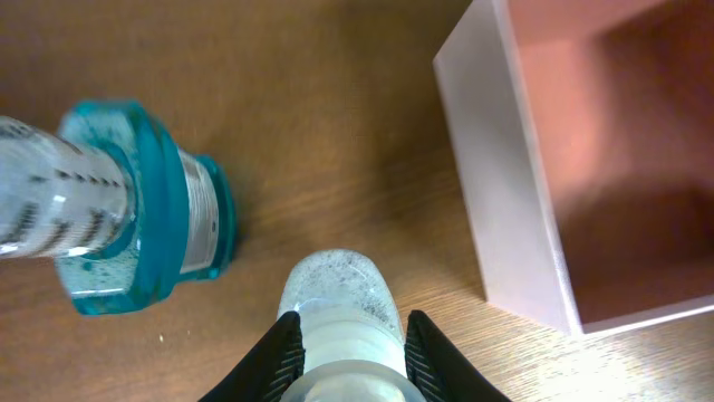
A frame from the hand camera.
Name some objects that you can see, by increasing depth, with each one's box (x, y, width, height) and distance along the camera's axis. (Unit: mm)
1. teal mouthwash bottle: [0, 102, 237, 213]; 108 mm
2. white open box: [434, 0, 280, 334]; 284 mm

